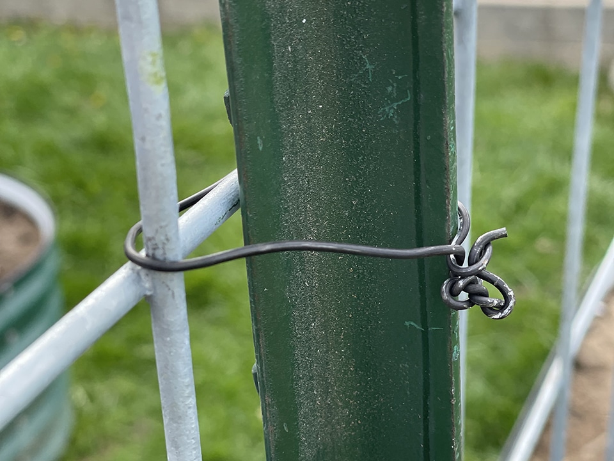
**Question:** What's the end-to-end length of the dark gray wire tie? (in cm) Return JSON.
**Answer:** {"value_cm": 6}

